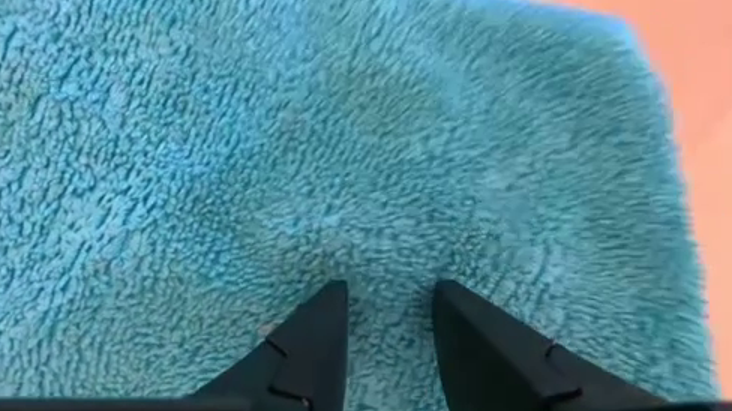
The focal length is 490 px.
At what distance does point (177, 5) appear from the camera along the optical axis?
0.115 m

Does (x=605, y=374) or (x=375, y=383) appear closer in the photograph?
(x=605, y=374)

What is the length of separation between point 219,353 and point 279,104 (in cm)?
5.9

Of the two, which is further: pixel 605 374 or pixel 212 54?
pixel 212 54

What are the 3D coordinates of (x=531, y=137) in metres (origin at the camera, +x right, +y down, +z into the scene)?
(0.039, -0.016, 0.118)

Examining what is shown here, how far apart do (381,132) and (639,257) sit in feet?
0.221

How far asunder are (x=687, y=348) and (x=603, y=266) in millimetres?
26

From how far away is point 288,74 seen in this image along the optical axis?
0.115 m

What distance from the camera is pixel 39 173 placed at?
0.351 ft

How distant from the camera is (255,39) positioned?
0.116 metres

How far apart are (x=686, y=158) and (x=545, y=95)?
39mm

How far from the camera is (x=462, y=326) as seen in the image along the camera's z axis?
0.276ft

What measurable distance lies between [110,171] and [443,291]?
7.9 centimetres

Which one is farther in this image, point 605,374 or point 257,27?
point 257,27

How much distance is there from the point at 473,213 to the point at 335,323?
0.047 meters

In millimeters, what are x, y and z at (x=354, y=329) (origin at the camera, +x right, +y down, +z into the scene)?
(-3, 28, 109)

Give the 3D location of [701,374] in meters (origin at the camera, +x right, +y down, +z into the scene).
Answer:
(0.077, 0.039, 0.113)

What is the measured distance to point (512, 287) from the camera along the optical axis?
11.3cm

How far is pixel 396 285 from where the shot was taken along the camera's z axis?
11.1 centimetres

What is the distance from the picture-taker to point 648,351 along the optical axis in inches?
4.42

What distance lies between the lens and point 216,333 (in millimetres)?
106
